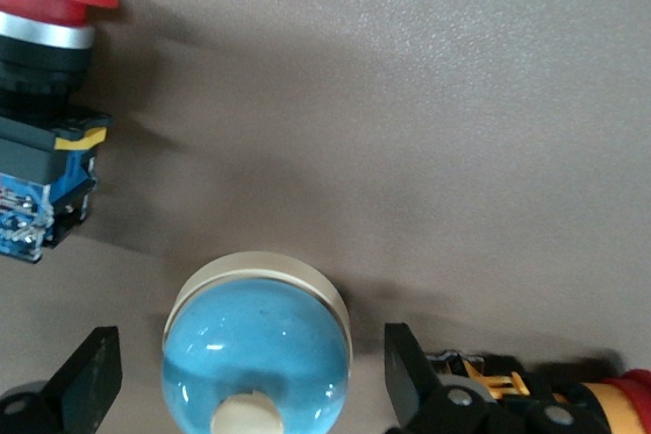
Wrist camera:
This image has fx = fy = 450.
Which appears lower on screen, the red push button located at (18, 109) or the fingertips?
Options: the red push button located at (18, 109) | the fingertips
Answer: the fingertips
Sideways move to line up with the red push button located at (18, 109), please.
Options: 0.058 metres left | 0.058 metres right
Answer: 0.058 metres left
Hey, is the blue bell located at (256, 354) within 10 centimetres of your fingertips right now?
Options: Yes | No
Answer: Yes
